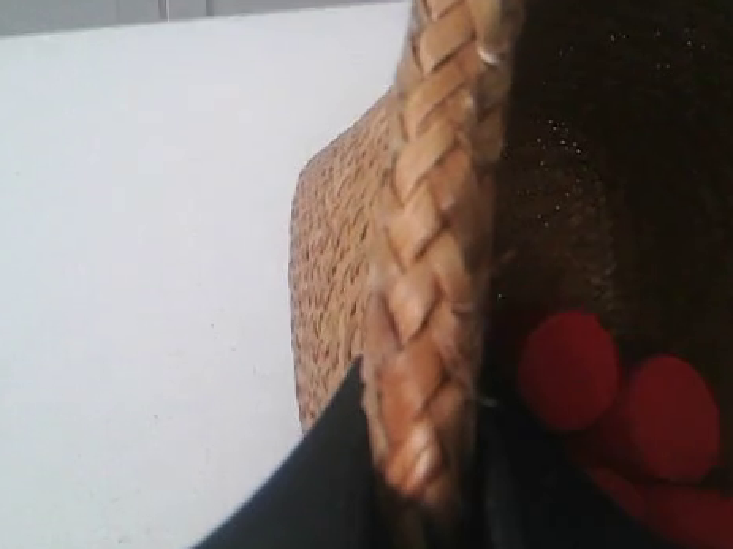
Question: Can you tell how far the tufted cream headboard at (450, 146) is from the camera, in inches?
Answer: I don't see any tufted cream headboard in this image.

Question: Does this frame include the table? True or false?
Answer: true

